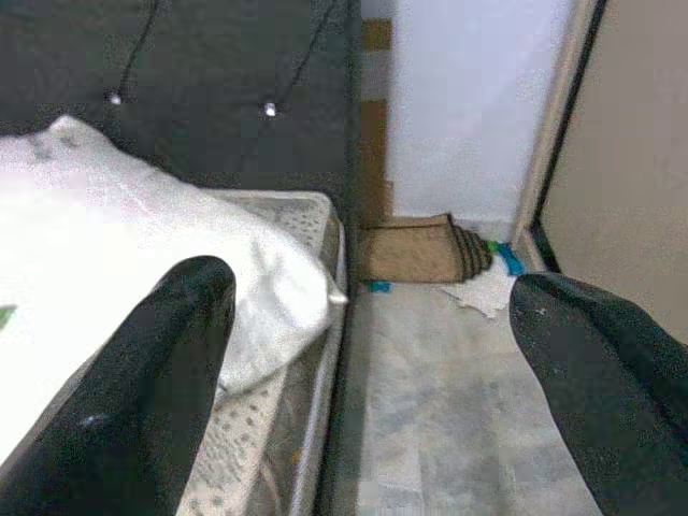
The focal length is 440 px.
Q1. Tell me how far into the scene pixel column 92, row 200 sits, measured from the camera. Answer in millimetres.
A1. about 461 millimetres

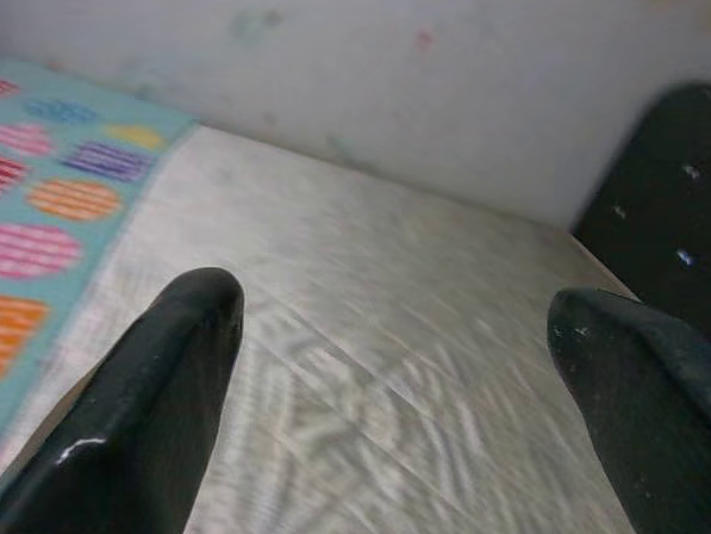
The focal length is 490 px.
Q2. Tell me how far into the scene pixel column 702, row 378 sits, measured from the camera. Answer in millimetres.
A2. about 64 millimetres

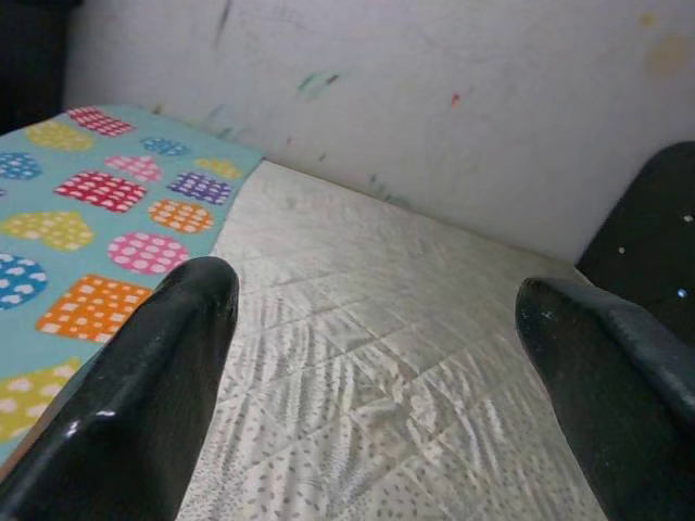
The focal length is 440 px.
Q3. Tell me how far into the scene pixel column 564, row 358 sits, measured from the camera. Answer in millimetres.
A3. about 84 millimetres

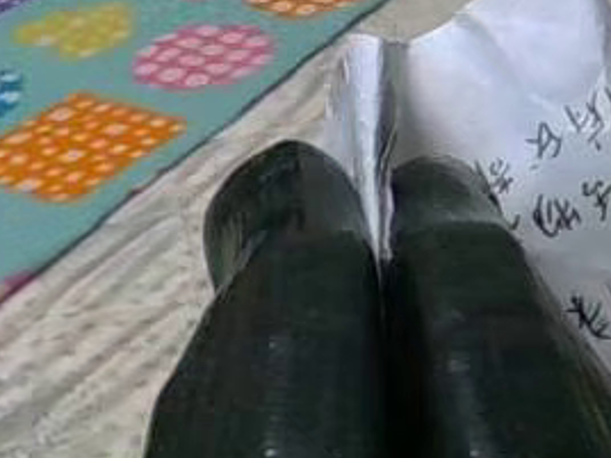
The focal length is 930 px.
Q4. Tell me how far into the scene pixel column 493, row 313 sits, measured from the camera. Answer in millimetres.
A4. about 67 millimetres

